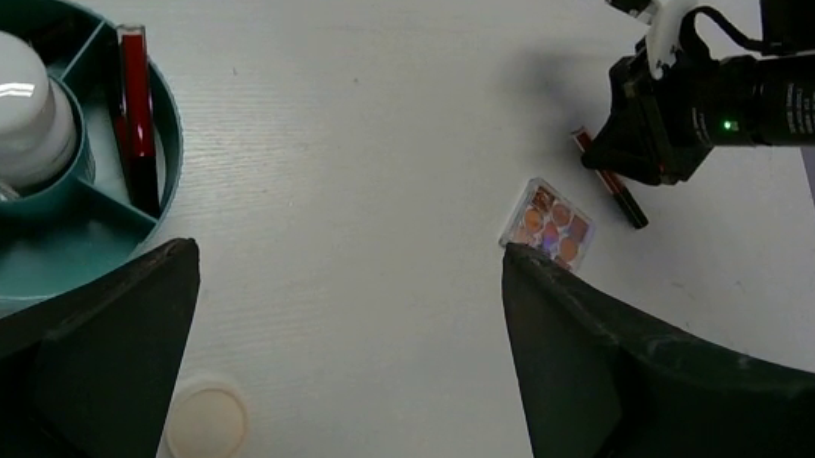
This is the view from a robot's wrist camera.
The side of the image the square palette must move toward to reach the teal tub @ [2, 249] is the left.
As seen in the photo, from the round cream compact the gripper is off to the right.
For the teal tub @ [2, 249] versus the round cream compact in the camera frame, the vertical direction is up.
